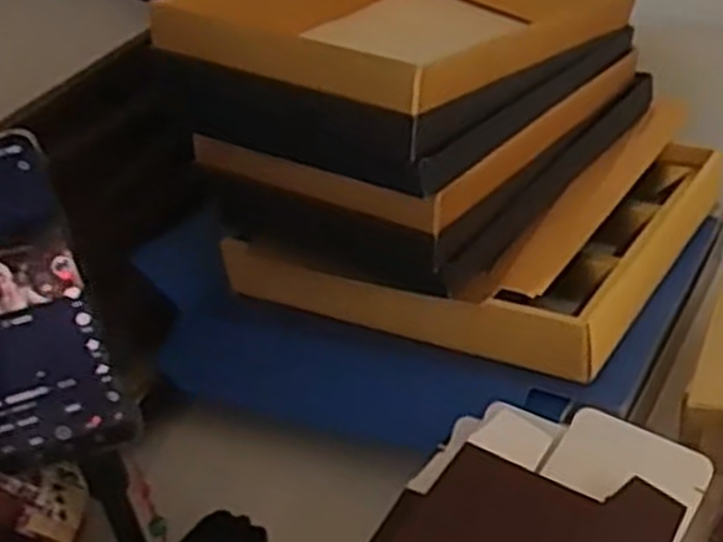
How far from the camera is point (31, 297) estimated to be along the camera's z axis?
1.528 feet

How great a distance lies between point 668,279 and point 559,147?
141mm

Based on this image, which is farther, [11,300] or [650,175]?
[650,175]

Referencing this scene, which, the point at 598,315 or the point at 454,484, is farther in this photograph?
the point at 598,315

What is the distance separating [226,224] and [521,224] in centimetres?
24.5

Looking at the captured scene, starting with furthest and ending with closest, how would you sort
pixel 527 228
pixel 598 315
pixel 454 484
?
pixel 527 228
pixel 598 315
pixel 454 484

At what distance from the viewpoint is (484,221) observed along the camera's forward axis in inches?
26.91

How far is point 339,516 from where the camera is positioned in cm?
77.7

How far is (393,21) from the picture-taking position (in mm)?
893

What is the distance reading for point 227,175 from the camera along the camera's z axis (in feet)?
2.479

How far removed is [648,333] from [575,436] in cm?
20.3

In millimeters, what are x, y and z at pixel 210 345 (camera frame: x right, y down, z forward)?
(-125, 63, 788)

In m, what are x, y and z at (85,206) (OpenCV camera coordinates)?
(-0.216, -0.050, 0.753)

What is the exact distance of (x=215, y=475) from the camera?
773 millimetres

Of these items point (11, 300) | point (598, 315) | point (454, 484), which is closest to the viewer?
point (11, 300)

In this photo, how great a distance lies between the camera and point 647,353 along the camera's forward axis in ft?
2.265

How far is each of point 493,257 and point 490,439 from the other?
18.8cm

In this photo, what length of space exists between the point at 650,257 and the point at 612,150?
147 mm

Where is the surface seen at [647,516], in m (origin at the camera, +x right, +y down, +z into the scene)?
(0.154, 0.132, 0.491)

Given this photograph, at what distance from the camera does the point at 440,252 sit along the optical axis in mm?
641

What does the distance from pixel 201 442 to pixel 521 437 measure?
341 mm

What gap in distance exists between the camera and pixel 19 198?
460 mm

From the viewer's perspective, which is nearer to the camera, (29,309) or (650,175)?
(29,309)
